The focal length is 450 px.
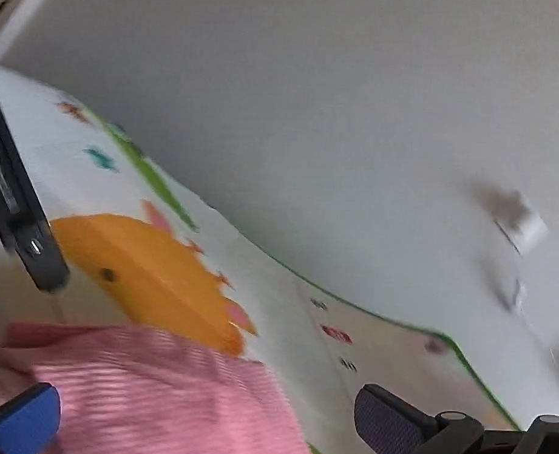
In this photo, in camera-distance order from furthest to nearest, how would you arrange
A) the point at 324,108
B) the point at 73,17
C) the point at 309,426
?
the point at 73,17
the point at 324,108
the point at 309,426

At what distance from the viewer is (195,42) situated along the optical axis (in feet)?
3.54

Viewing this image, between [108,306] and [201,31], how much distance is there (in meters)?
0.97

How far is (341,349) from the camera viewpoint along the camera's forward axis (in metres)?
0.69

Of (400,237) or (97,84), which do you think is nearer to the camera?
(400,237)

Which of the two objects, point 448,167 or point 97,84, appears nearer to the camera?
point 448,167

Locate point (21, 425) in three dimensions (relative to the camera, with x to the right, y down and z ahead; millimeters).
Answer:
(-61, 47, 88)

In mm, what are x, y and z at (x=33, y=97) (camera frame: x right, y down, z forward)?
(-264, -152, 434)

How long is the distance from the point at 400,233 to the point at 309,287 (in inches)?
8.94

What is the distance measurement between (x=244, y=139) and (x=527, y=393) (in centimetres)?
84.2

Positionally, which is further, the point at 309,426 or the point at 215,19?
the point at 215,19

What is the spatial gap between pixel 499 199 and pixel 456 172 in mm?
107

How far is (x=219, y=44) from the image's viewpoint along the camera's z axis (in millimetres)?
1060

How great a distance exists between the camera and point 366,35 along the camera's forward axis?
0.95 m

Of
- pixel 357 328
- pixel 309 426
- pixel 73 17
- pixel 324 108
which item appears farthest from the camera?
pixel 73 17

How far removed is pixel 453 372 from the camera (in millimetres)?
705

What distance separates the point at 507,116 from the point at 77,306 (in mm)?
906

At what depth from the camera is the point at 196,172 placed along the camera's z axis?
106.4cm

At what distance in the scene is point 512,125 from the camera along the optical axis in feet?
2.81

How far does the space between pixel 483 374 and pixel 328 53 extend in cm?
76.9

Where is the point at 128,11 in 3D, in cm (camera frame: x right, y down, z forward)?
(-40.6, -63.3, 114.8)

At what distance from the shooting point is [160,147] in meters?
1.10

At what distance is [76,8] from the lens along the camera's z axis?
1216mm
